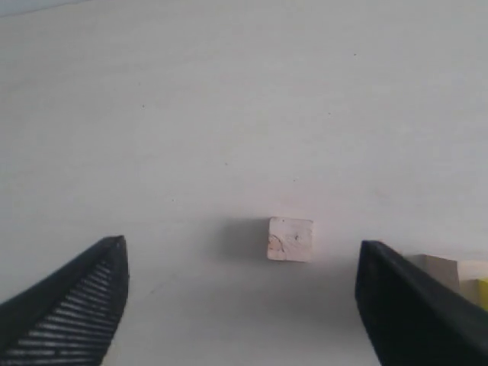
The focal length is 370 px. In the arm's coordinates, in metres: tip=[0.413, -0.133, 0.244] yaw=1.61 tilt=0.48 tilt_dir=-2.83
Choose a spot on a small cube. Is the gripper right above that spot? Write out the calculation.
Small cube: at (290, 239)
Where the gripper would land: (278, 225)
Gap right in the picture: about 0.012 m
Gap up in the picture: about -0.012 m
Picture right, in the arm's axes = (cos(yaw), sin(yaw)) = (cos(1.61), sin(1.61)) = (-0.039, 0.999)
Picture up, in the arm's axes = (-sin(yaw), cos(yaw)) = (-0.999, -0.039)
Move = gap right * picture right + gap up * picture up = 0.012 * (-0.039, 0.999) + (-0.012) * (-0.999, -0.039) = (0.012, 0.012) m
Target = tip + move = (0.413, -0.133) + (0.012, 0.012) = (0.425, -0.121) m
Length of the move = sqrt(0.012^2 + 0.012^2) = 0.017 m
Lined up (within 0.02 m)? 0.017 < 0.02, so yes
